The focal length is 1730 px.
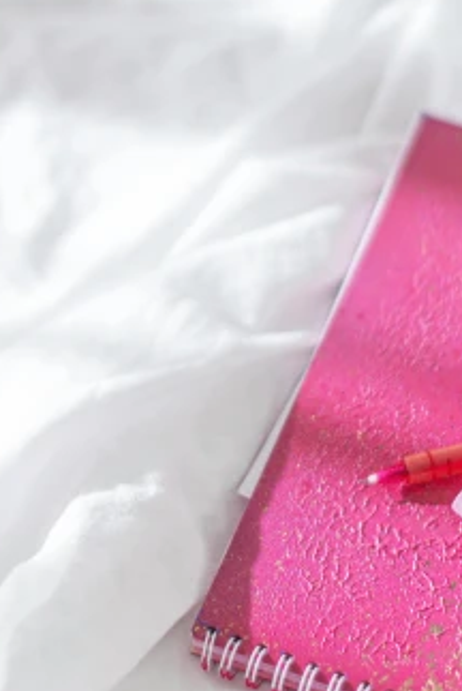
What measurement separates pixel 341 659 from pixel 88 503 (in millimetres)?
130

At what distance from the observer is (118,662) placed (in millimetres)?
755

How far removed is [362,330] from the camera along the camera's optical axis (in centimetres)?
86

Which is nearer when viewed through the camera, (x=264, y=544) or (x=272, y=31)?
(x=264, y=544)

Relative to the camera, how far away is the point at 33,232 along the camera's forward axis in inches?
35.3

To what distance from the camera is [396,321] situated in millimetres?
867

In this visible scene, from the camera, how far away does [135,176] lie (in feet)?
3.00

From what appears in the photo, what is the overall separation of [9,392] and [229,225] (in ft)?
0.49

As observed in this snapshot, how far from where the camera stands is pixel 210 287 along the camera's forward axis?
2.81 ft

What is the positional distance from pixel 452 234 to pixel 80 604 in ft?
0.93

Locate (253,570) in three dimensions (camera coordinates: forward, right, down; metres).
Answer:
(0.80, 0.01, 0.10)

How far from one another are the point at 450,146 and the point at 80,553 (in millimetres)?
309

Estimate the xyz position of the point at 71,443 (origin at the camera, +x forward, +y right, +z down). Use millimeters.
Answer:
(803, -73, 45)

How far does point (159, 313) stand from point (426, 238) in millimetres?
150

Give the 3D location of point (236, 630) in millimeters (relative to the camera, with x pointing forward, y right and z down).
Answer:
(780, 2, 125)

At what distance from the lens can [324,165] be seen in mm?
908

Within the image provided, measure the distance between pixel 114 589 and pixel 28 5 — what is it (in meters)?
0.37

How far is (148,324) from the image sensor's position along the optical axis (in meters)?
0.84

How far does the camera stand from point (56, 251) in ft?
2.92

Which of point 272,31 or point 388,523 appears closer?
point 388,523
